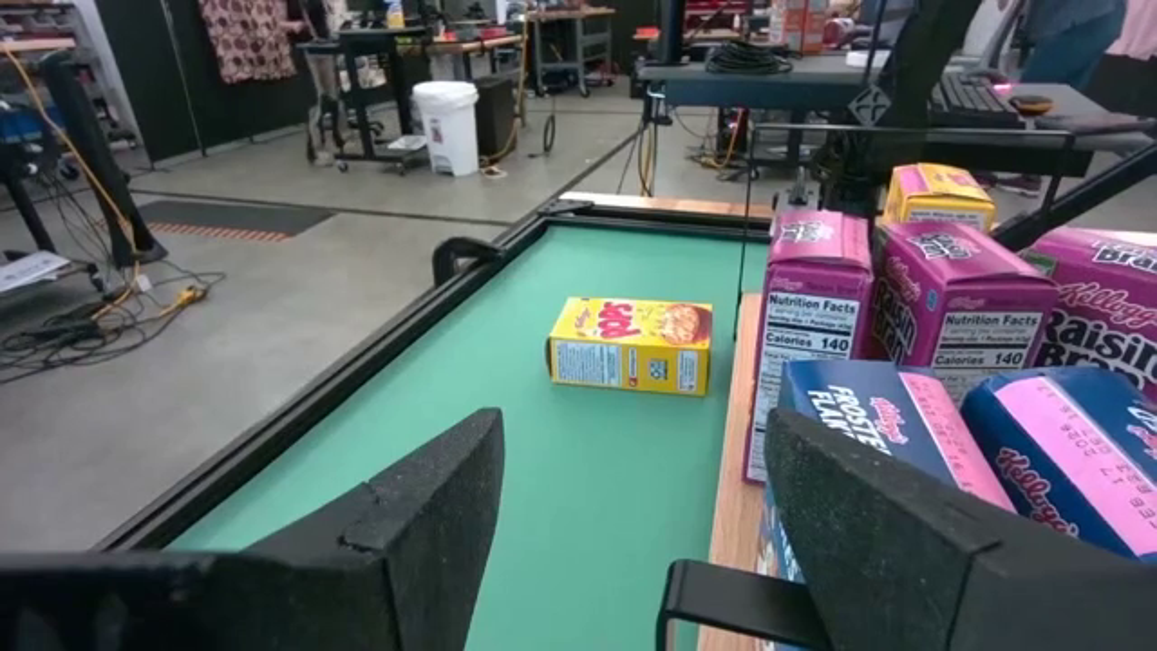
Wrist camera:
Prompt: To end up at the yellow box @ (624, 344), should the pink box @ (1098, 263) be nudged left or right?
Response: left

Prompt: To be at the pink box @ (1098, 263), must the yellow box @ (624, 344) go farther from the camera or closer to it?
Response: closer

